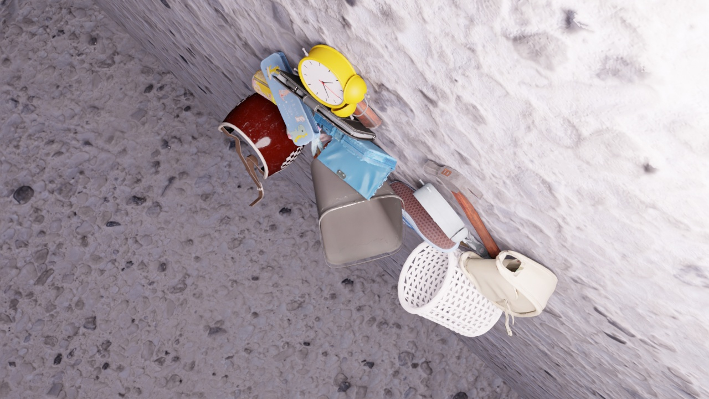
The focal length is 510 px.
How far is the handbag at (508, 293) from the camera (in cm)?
105.1
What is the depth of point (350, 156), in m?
1.071
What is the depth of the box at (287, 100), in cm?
113.0
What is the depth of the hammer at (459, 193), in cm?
102.3
